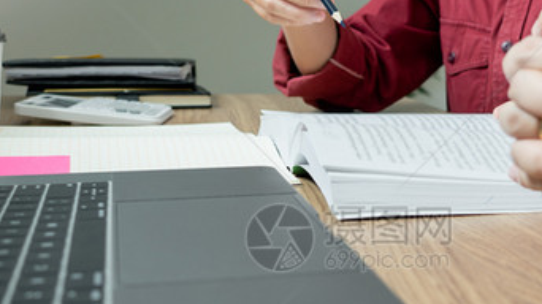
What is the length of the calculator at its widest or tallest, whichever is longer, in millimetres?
Looks like 188 mm.
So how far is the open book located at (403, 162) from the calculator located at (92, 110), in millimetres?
Looks like 480 mm.
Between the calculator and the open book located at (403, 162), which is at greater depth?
The calculator, it's more distant.
